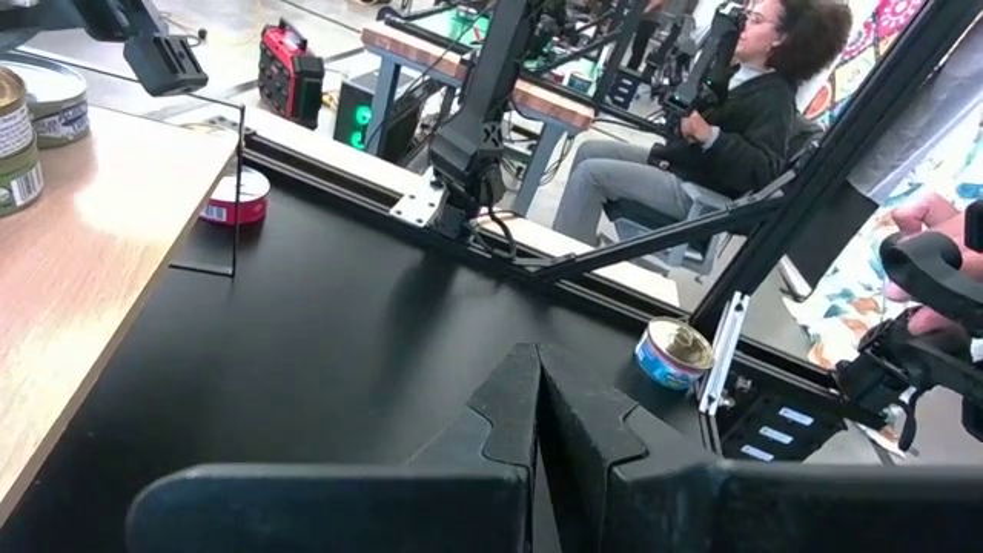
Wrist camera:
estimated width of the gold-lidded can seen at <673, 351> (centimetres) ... 8.1
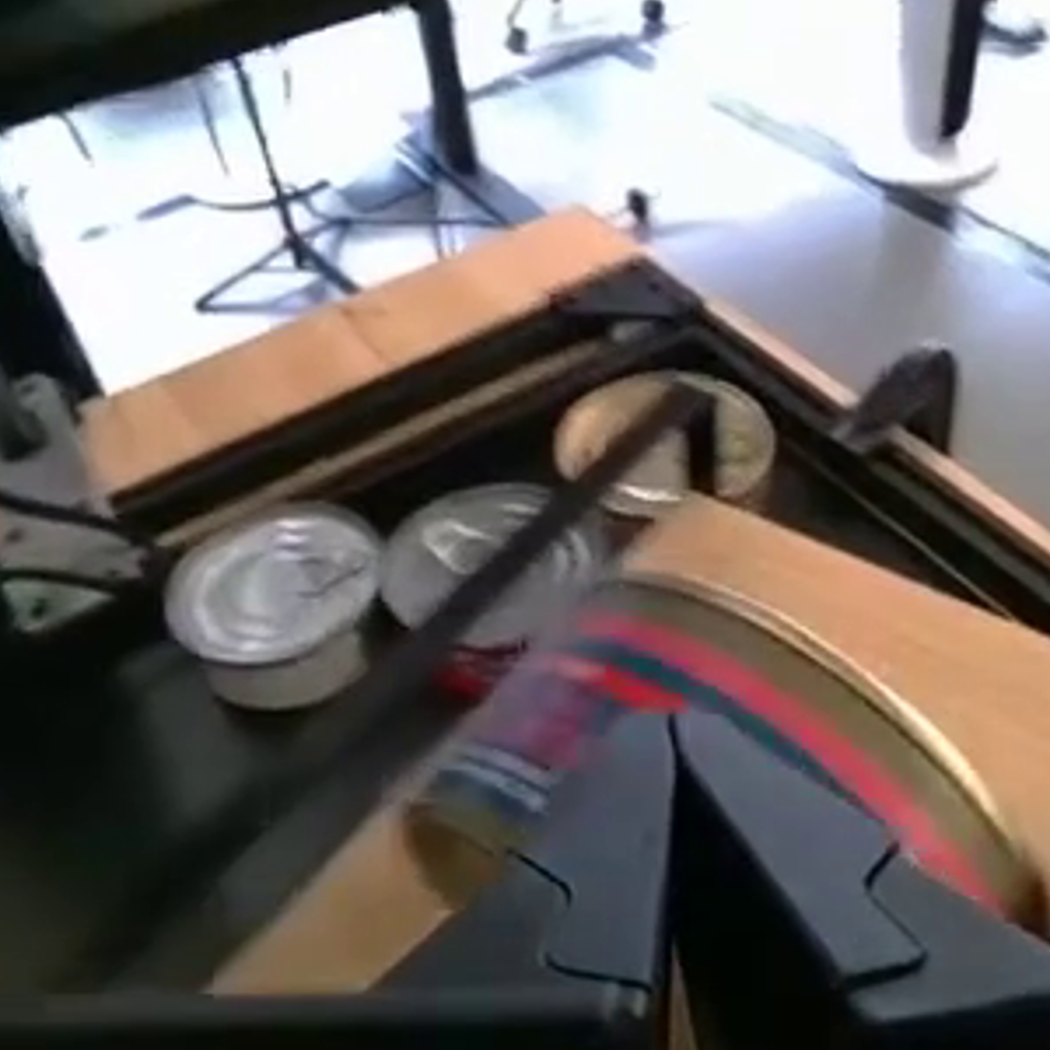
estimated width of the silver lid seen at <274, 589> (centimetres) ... 8.4
